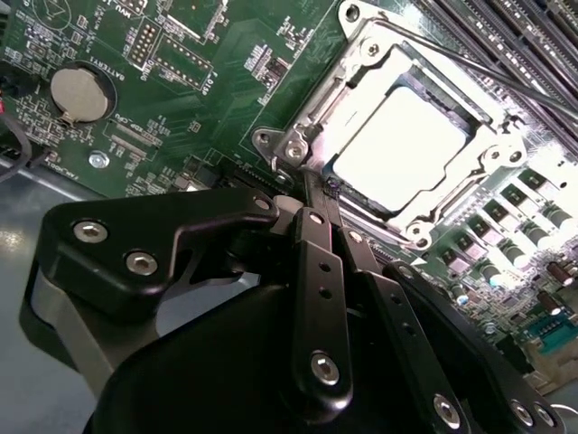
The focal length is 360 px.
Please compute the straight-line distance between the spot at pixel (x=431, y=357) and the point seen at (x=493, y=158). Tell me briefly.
Best guess: 10.5 centimetres.
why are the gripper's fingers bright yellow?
they aren't, they're black
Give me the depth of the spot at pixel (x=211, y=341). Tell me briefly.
Roughly 6.7 centimetres from the viewpoint.
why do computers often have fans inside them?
fans move hot air away so the parts don't overheat.
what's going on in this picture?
a black robotic hand or gripper is reaching over a computer motherboard, close to a brightly lit processor socket.
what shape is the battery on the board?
round and flat, like a coin
